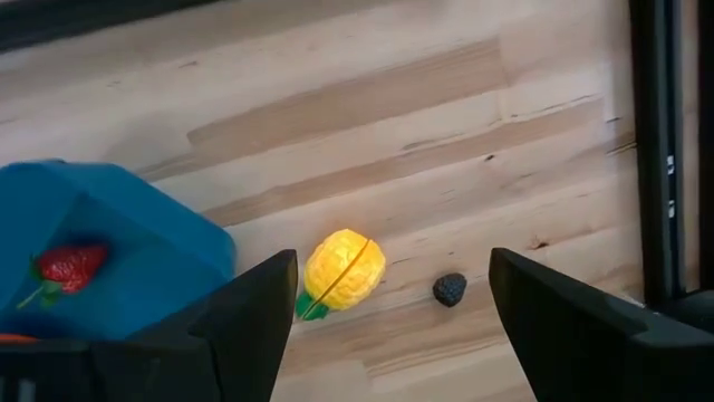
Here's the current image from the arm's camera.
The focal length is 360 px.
Input: In inches, what are the coordinates of the lemon in a camera-aligned frame (x right, y forward, z up) whose origin is the gripper's fingertip point?
Output: (-0.9, 4.8, -1.0)
